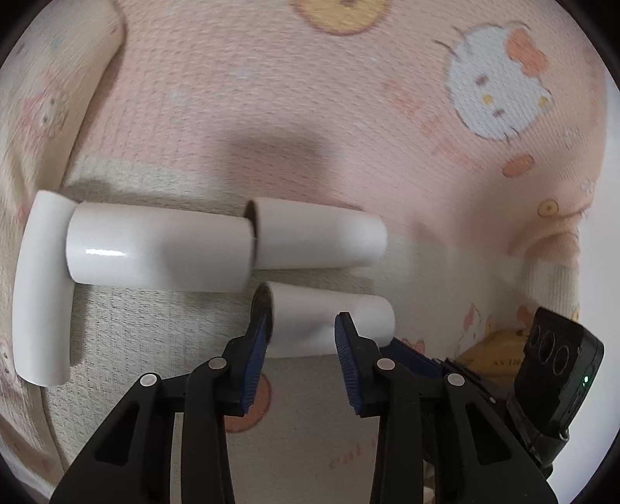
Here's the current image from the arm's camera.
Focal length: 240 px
Distance of the spot at pixel 367,152 from the lens?
(1) 429 mm
(2) 200 mm
(3) 293 mm
(4) 628 mm
2

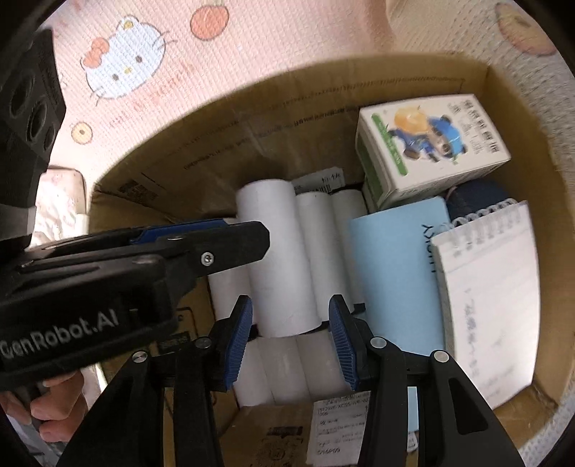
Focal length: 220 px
Distance of the spot at pixel 363,337 from the lens?
(1) 152 mm
(2) 527 mm
(3) 284 mm
(4) 82 mm
4

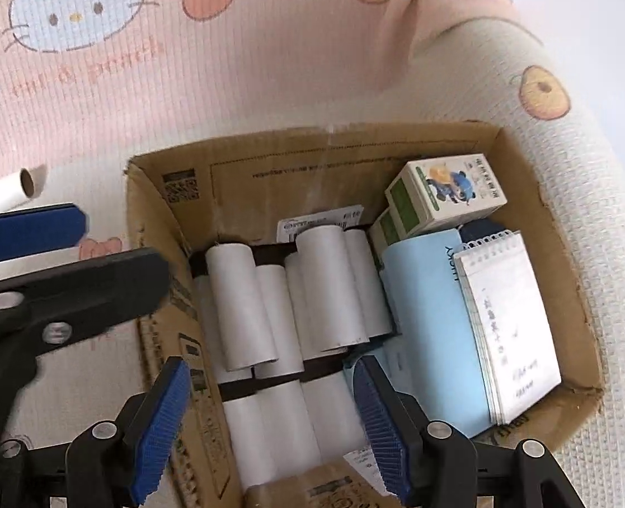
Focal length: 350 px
Distance of the spot at pixel 302,285 from the lens?
(1) 295 mm
(2) 200 mm
1

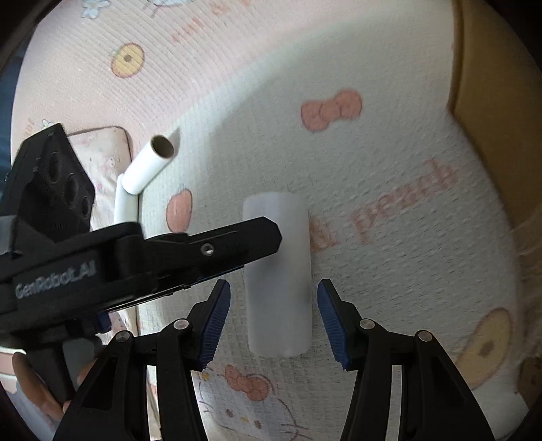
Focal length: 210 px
Distance of the spot at pixel 344,374 from the lens?
(1) 225 mm
(2) 471 mm
(3) 52 mm
(4) 108 mm
4

